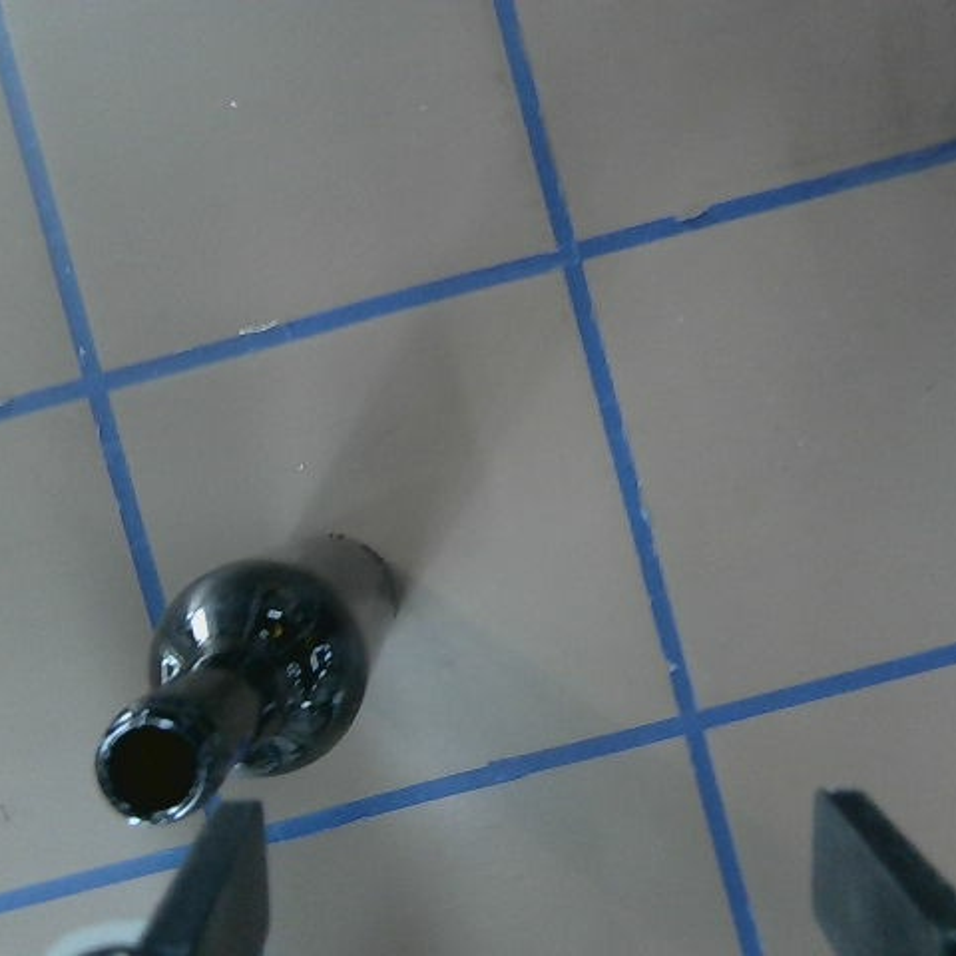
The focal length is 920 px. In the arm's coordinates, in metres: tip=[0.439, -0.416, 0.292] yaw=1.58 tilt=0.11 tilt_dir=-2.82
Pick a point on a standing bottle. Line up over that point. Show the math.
Standing bottle: pixel (263, 670)
Going straight down, the gripper lands at: (513, 604)
Error right in the picture ~ -0.076 m
Error up in the picture ~ 0.006 m (measured parallel to the ground, though from here the point appears below the landing spot)
Picture right, in the arm's axes = (cos(yaw), sin(yaw)) = (cos(1.58), sin(1.58)) = (-0.009, 1.000)
Picture up, in the arm's axes = (-sin(yaw), cos(yaw)) = (-1.000, -0.009)
Move = error right * picture right + error up * picture up = -0.076 * (-0.009, 1.000) + 0.006 * (-1.000, -0.009) = (-0.005, -0.076) m
Target = tip + move = (0.439, -0.416) + (-0.005, -0.076) = (0.434, -0.492) m
Length of the move = sqrt((-0.005)**2 + (-0.076)**2) = 0.076 m
Lined up already (within 0.02 m)? 0.076 >= 0.02, so no
